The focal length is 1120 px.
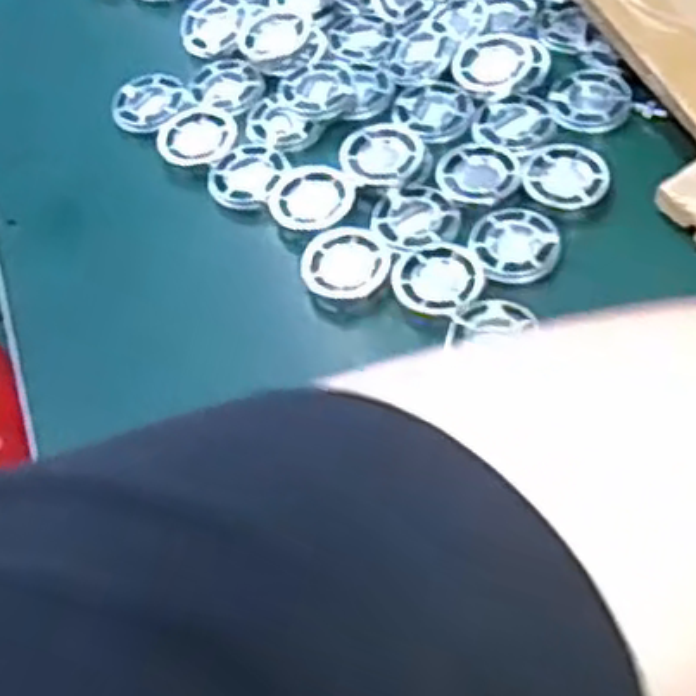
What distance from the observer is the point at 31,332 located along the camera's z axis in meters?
0.517

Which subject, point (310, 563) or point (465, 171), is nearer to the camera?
point (310, 563)

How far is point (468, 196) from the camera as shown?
0.522m

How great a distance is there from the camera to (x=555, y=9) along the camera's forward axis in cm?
58.8

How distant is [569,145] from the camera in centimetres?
53.0

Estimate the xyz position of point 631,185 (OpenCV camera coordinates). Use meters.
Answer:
(0.134, -0.077, 0.527)

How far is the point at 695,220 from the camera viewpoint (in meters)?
0.492

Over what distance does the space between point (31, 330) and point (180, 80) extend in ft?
0.551

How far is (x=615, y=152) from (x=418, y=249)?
0.114m

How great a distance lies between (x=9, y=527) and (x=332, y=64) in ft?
1.500

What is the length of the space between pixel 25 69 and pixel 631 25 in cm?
34.2

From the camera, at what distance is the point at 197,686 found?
14.4cm

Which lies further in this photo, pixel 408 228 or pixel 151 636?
pixel 408 228

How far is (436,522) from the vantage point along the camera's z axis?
6.71 inches

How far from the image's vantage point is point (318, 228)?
0.527 metres

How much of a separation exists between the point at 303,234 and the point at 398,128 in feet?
0.231

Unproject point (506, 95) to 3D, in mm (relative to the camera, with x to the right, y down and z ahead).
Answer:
(80, -126, 555)

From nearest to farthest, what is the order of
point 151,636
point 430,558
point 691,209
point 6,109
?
point 151,636 < point 430,558 < point 691,209 < point 6,109

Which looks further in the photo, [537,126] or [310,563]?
[537,126]

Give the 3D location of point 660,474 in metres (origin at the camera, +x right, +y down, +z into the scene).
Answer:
(0.055, 0.022, 0.201)

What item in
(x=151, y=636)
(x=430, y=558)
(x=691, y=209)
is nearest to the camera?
(x=151, y=636)

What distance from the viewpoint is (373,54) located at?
589mm

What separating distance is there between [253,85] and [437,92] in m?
0.098
